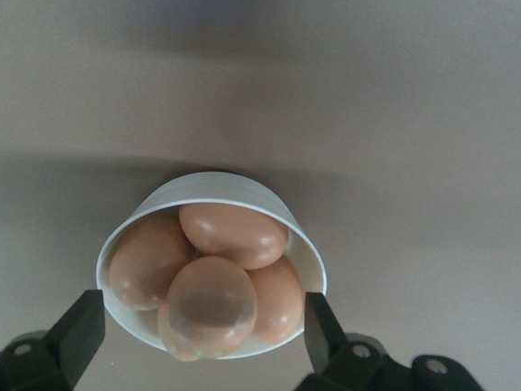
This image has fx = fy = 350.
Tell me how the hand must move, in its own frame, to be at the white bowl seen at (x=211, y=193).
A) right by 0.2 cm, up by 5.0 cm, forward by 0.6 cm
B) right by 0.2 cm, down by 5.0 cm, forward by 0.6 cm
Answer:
A
